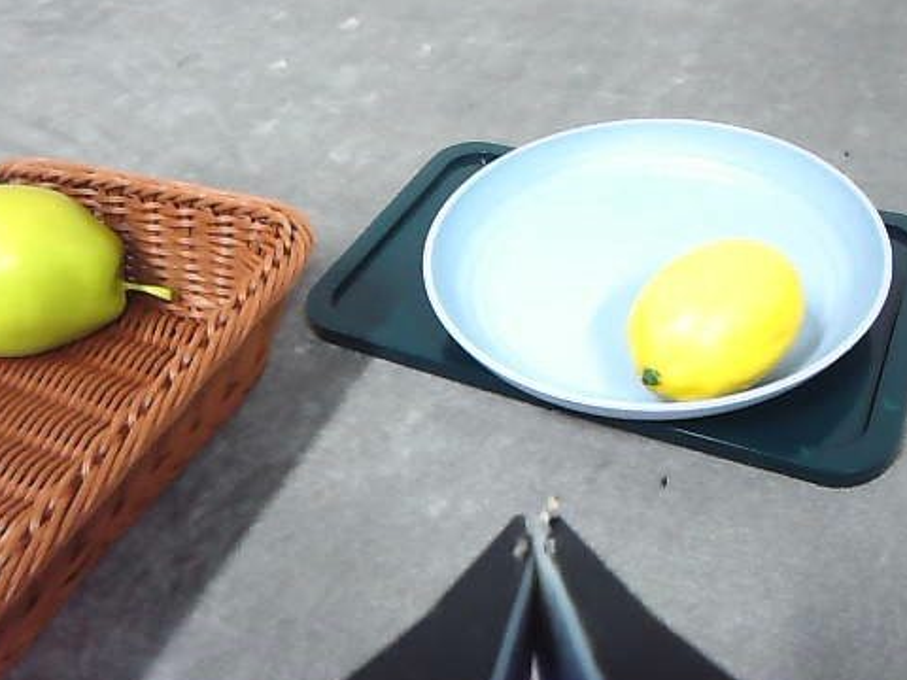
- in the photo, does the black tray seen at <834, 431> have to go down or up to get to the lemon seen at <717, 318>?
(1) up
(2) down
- 1
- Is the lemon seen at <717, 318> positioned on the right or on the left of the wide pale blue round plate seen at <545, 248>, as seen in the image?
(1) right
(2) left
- 1
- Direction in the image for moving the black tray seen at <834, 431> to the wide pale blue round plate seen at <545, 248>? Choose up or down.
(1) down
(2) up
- 2
